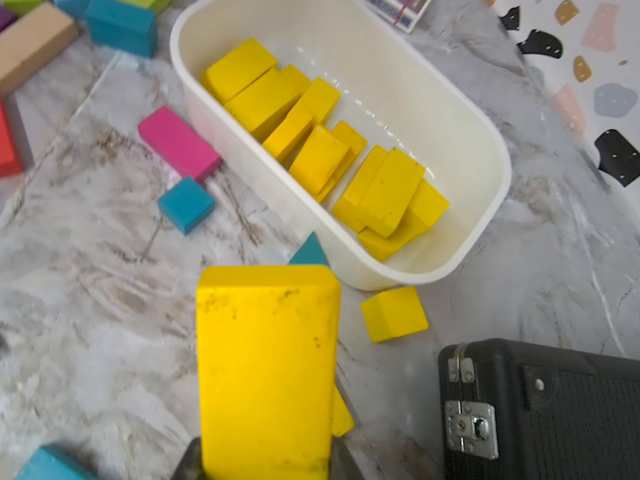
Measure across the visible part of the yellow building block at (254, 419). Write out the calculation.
Physical size ≈ 2.9 cm
Edges: (201, 419), (331, 419)
Apparent size = 331 − 201 = 130 px
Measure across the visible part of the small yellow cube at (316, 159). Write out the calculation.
Physical size ≈ 2.8 cm
Edges: (301, 149), (333, 171)
Apparent size = √((333 − 301)² + (171 − 149)²) = 39 px
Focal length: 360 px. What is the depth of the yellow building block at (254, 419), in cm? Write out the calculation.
Depth = focal length × physical size ÷ apparent size = 360 × 2.9 ÷ 130 = 8.0 cm
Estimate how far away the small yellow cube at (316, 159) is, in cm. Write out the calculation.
Depth = focal length × physical size ÷ apparent size = 360 × 2.8 ÷ 39 = 25.8 cm
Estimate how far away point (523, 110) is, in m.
0.376
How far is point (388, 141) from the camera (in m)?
0.322
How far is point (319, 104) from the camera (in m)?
0.289
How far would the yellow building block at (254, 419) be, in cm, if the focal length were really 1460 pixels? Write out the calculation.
Depth = focal length × physical size ÷ apparent size = 1460 × 2.9 ÷ 130 = 32.6 cm
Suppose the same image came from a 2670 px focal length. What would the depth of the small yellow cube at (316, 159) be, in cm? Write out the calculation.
Depth = focal length × physical size ÷ apparent size = 2670 × 2.8 ÷ 39 = 191.7 cm
